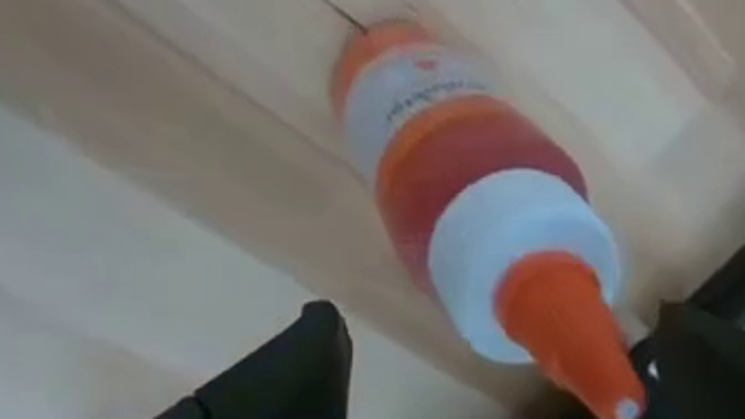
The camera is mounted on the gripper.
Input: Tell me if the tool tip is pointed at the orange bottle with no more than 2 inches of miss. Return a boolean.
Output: True
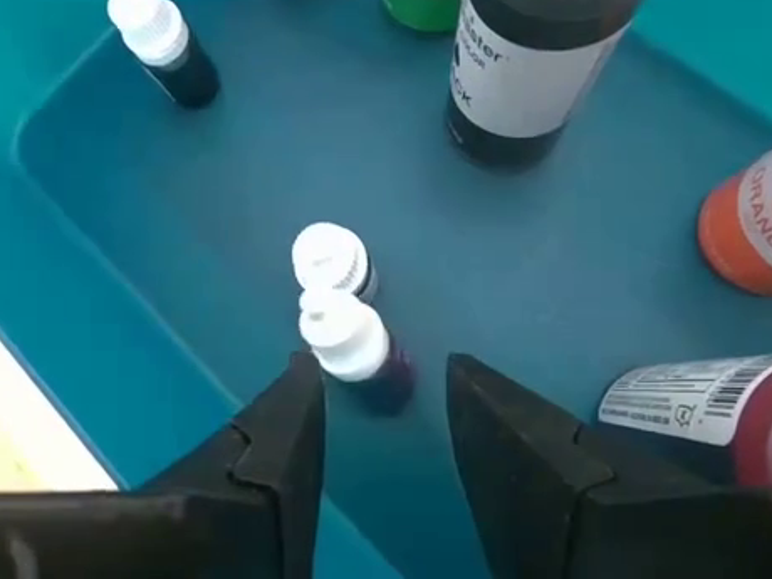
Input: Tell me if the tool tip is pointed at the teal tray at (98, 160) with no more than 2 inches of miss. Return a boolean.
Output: False
